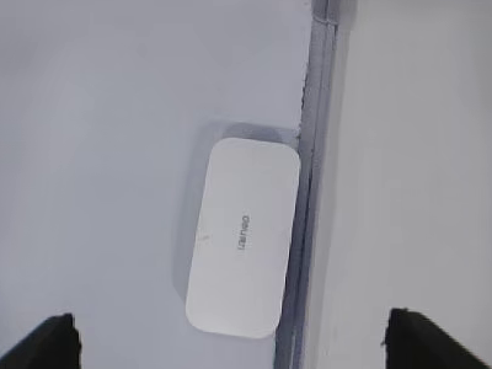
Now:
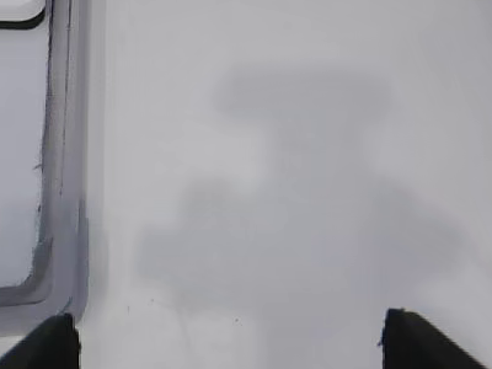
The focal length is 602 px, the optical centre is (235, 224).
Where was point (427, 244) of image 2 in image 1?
out of view
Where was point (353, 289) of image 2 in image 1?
out of view
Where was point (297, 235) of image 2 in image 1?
out of view
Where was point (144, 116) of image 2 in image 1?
out of view
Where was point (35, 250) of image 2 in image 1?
out of view
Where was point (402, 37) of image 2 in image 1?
out of view
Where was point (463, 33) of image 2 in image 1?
out of view
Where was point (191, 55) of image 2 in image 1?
out of view
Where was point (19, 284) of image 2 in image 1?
out of view
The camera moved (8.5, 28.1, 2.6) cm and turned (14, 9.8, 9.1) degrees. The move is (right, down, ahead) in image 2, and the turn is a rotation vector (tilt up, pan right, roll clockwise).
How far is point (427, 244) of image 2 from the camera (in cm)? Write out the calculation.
In image 1: out of view, so can't triangulate
Depth ≈ 31.5 cm
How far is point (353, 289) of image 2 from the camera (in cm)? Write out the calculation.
In image 1: out of view, so can't triangulate
Depth ≈ 30.1 cm
